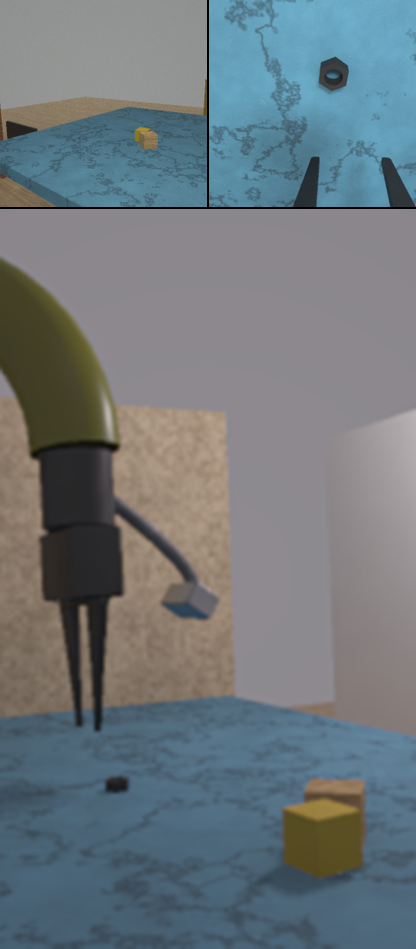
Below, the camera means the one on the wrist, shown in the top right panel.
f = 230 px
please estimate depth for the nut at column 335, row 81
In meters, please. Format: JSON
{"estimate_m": 0.164}
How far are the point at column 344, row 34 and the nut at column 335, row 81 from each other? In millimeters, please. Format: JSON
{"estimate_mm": 33}
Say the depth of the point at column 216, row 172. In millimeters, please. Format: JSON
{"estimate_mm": 234}
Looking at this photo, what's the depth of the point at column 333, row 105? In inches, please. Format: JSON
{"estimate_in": 7.1}
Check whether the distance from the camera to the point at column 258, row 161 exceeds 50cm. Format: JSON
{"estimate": false}
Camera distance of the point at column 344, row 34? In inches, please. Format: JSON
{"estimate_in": 5.9}
